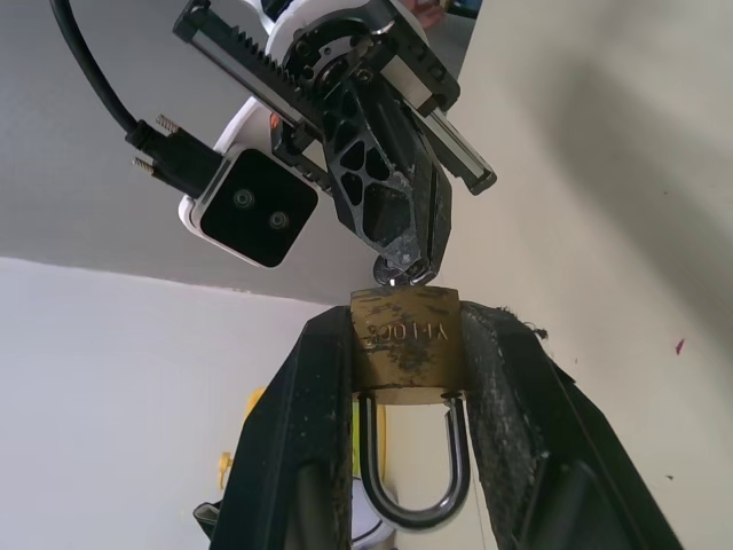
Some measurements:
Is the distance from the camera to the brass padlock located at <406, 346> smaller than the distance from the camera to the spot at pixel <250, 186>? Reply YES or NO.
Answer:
YES.
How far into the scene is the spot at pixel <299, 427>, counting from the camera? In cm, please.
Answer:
6.3 cm.
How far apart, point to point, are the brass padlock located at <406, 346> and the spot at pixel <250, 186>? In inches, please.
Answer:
Estimated: 4.6 in.
